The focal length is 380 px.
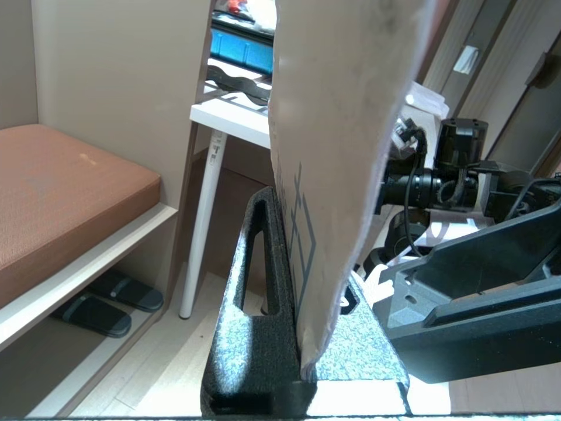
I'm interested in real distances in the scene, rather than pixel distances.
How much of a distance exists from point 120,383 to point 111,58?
85.2 cm

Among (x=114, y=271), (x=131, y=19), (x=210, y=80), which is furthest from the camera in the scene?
(x=114, y=271)

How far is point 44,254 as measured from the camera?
0.66m

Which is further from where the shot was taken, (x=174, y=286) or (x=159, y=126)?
(x=174, y=286)

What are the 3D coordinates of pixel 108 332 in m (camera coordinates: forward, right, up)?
(1.024, -0.485, -0.344)

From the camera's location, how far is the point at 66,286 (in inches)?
27.32

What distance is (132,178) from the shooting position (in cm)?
92.9

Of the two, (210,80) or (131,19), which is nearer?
(131,19)

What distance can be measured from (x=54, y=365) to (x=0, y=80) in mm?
744

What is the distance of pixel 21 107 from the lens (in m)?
1.00

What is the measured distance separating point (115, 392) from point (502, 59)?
3287 millimetres

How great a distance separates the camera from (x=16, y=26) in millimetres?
902

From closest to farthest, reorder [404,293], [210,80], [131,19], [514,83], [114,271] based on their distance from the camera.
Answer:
[404,293] → [131,19] → [210,80] → [114,271] → [514,83]

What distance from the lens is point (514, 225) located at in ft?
0.85

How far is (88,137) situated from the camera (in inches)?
40.59

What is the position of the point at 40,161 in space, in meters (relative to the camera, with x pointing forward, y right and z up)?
(0.870, -0.582, 0.120)

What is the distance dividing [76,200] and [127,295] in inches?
17.88

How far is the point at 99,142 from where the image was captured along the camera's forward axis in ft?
3.36

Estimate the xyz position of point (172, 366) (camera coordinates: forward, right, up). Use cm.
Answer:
(108.7, -32.0, -46.0)

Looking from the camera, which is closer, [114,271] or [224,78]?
[224,78]

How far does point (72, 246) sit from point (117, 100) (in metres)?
0.42

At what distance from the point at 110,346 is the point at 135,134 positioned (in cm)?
58.7

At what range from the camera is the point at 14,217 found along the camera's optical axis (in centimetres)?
67.9
